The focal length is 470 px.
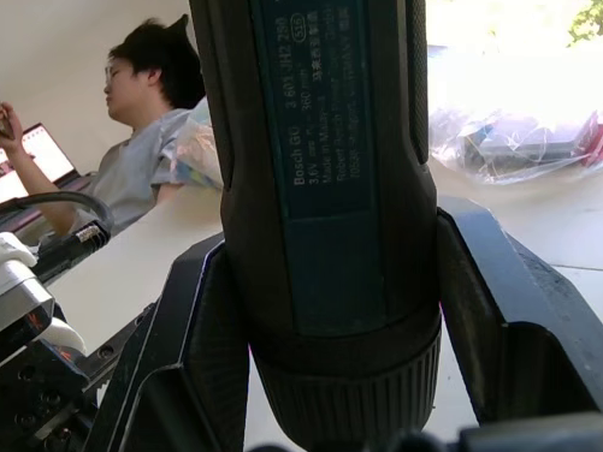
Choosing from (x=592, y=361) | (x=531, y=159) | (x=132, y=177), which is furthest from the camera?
(x=132, y=177)

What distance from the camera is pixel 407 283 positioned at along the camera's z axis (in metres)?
0.075

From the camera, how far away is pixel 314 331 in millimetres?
76

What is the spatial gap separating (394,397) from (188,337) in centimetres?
4.1

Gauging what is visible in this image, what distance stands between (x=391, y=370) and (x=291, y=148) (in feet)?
0.137

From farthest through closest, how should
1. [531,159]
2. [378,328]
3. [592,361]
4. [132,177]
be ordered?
[132,177] > [531,159] > [378,328] > [592,361]

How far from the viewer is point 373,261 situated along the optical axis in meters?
0.072

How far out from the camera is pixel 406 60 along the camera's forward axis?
0.064m

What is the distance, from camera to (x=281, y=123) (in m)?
0.064

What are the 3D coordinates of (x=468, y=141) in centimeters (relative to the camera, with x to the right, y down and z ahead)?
(11.9, -6.0, 33.4)

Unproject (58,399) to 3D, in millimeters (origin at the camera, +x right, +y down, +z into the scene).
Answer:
(-87, 62, 168)

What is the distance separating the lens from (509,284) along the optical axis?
2.42 inches

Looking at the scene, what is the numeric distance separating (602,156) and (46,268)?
32.1 centimetres

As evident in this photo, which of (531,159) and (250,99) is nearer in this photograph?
(250,99)

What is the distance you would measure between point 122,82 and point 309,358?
3.281 feet

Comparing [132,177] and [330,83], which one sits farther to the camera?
[132,177]

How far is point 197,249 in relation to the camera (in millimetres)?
82

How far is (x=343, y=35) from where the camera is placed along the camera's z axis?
0.060 m

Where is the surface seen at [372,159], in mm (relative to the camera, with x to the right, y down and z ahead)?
(10, -9, 66)

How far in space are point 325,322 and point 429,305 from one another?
0.018m

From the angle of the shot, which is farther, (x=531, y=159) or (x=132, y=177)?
(x=132, y=177)

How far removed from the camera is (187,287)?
0.072 metres

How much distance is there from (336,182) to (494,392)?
0.035 m
